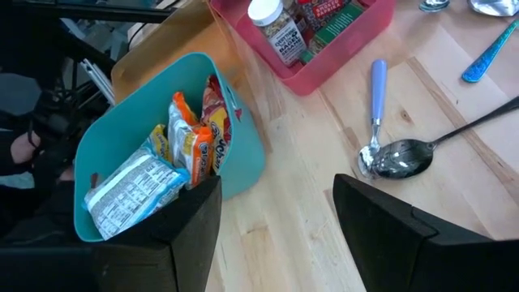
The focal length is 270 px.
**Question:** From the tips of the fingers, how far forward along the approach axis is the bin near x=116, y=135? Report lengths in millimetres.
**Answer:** approximately 317 millimeters

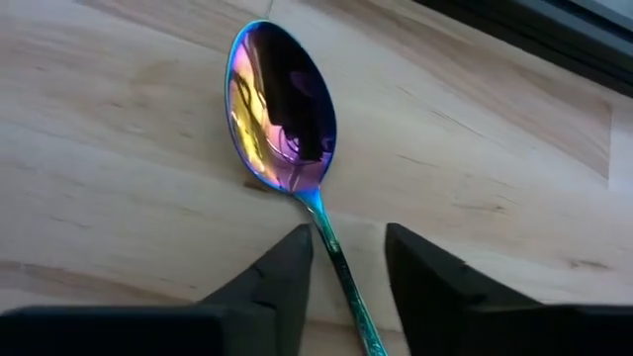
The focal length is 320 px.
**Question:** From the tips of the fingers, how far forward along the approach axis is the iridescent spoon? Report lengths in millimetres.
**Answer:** approximately 6 millimeters

